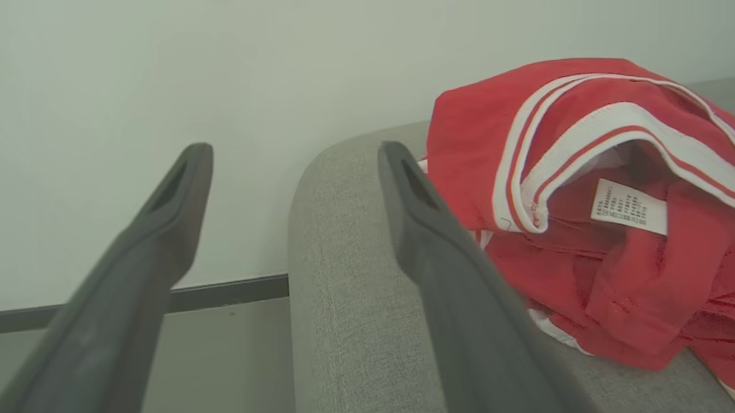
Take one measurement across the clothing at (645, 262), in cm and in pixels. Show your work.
Actual span ≈ 13.5 cm
Endpoints: (609, 358), (707, 102)
Span in pixels = √((707 − 609)² + (358 − 102)²) = 274 px
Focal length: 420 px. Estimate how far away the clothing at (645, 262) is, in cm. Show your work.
Distance = focal length × actual span / span in pixels = 420 × 13.5 / 274 = 20.7 cm
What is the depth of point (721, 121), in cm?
19.2
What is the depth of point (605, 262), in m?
0.20
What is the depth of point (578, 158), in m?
0.18
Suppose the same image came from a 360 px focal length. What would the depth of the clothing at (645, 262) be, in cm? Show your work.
Distance = focal length × actual span / span in pixels = 360 × 13.5 / 274 = 17.7 cm
